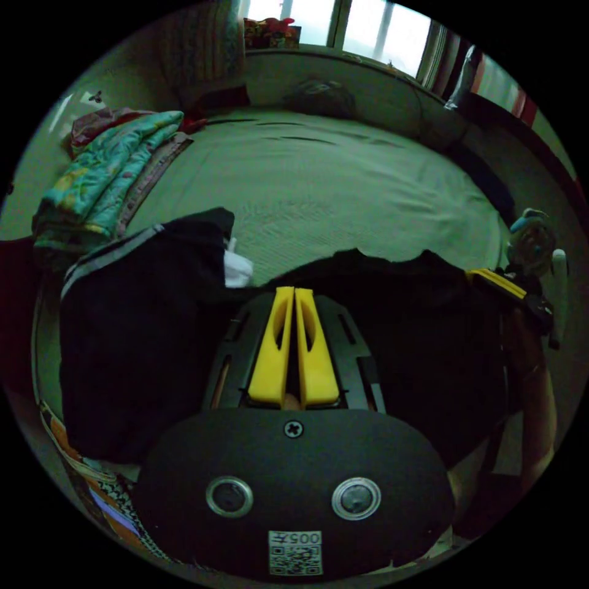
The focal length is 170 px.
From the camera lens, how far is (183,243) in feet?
0.66

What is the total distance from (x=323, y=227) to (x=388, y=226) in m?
0.18

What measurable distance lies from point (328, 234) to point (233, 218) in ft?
0.67

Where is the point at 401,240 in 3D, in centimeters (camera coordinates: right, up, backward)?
(26.1, 14.9, -37.2)

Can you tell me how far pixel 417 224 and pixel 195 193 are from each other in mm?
659

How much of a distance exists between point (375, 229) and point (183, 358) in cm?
45.8

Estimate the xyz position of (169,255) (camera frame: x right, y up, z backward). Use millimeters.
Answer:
(-178, 61, -195)

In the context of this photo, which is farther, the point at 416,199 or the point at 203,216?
the point at 416,199

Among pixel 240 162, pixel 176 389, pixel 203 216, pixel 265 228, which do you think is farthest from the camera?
pixel 240 162

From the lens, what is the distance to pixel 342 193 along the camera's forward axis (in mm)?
418

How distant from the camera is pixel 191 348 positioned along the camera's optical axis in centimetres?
19.1

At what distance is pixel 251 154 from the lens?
1.597ft

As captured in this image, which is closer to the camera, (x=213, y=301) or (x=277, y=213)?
(x=213, y=301)

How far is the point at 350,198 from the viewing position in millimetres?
412

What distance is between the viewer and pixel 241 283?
25.1 cm

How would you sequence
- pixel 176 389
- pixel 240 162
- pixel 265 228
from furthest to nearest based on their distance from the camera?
pixel 240 162, pixel 265 228, pixel 176 389

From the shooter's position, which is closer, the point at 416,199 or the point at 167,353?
the point at 167,353

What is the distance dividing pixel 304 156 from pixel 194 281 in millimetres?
594

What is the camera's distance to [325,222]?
366mm

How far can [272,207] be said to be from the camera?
1.229ft

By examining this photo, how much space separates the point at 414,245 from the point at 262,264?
0.38 m

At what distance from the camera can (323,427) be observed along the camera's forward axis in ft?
0.15

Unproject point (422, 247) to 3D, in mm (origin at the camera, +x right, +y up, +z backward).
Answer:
(327, 137, -370)
